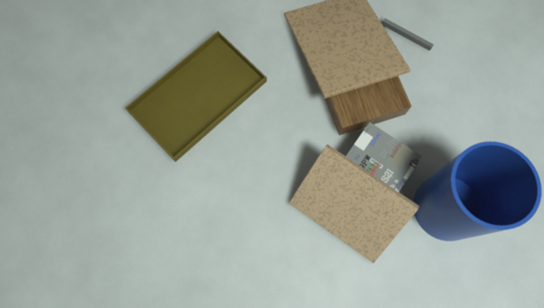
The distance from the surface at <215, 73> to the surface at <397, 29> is 206 millimetres.
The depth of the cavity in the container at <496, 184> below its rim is 102 millimetres.
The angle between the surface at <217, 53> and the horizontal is 0 deg.
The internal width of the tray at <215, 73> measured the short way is 73 millimetres.
